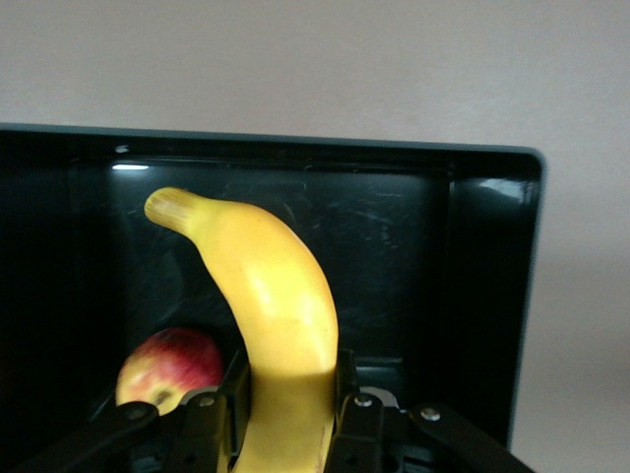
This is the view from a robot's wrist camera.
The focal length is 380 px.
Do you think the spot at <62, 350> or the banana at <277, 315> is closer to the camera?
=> banana at <277, 315>
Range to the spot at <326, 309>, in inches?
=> 5.7
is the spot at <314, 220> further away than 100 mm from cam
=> Yep.
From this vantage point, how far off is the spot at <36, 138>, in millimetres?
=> 216
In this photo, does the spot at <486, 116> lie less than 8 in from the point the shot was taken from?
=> Nope.
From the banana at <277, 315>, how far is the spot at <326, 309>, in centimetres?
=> 2.0
